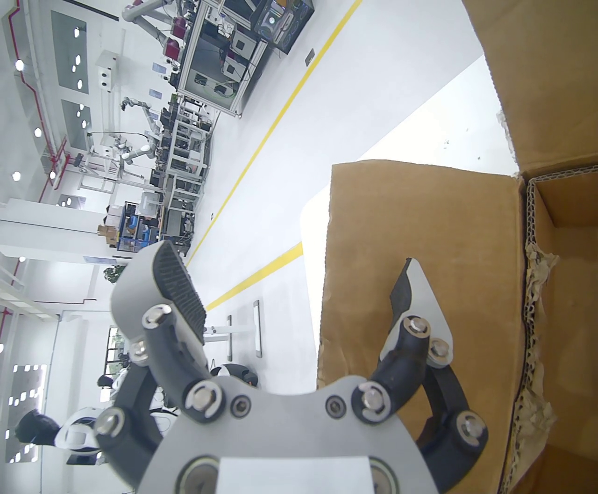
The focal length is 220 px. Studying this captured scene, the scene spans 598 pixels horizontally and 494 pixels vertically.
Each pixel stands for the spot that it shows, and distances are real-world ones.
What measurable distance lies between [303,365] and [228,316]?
137.2cm

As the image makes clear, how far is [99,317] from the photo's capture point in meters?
5.666

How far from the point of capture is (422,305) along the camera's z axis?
0.295ft

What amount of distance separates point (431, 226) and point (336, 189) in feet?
0.195

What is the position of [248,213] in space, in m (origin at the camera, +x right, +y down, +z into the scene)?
(-0.469, -0.395, 2.460)

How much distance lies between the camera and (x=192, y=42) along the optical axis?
2427 mm

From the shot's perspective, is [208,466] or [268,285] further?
[268,285]

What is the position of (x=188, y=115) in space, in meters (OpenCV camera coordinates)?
(-2.242, -2.942, 4.774)

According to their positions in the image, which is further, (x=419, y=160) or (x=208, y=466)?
(x=419, y=160)

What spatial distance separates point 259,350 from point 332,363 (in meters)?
1.847

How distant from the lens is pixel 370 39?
1304mm

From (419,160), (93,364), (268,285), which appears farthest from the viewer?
(93,364)

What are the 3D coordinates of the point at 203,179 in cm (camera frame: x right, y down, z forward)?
(-180.6, -144.2, 459.1)

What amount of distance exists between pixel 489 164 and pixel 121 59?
7.332 meters

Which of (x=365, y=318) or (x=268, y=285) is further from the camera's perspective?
(x=268, y=285)

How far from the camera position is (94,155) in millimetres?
4962

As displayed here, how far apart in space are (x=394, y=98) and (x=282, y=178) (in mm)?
1050

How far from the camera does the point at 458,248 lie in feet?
0.418

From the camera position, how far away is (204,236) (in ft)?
12.946

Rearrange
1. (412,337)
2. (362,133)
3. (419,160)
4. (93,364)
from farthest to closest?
1. (93,364)
2. (362,133)
3. (419,160)
4. (412,337)

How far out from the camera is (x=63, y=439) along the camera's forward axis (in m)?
1.046

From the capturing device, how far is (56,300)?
17.421 feet

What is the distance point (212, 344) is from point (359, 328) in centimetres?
306.1
